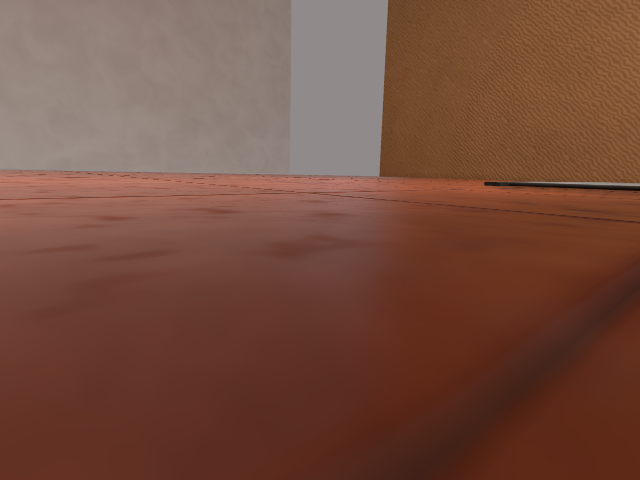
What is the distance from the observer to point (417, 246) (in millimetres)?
172

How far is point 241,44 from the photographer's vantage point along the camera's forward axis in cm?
539.8

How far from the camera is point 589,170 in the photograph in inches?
123.15

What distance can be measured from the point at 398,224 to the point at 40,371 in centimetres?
21.2

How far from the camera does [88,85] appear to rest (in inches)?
168.61

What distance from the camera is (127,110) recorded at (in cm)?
457.7

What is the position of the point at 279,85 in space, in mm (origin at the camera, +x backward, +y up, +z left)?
(-5906, 2433, 638)

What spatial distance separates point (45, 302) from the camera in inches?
3.56

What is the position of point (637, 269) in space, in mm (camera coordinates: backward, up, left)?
(-138, -11, -117)

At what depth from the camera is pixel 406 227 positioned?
0.233m

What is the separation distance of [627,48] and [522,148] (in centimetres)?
99.4

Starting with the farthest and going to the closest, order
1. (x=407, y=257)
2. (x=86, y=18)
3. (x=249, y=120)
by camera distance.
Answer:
1. (x=249, y=120)
2. (x=86, y=18)
3. (x=407, y=257)

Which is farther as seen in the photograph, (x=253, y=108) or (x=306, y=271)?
(x=253, y=108)

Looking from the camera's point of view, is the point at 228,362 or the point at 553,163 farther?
the point at 553,163

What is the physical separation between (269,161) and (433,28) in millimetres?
2991

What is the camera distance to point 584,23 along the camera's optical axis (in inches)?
120.33

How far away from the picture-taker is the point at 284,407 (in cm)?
5.2

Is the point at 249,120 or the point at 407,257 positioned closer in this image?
the point at 407,257

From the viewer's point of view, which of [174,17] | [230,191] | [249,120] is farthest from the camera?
[249,120]

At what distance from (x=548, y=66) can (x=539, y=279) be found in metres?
4.004

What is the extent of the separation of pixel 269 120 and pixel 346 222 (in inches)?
235.72

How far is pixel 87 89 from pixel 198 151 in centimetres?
143.1

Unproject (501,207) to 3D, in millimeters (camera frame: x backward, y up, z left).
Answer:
(-403, 35, -195)
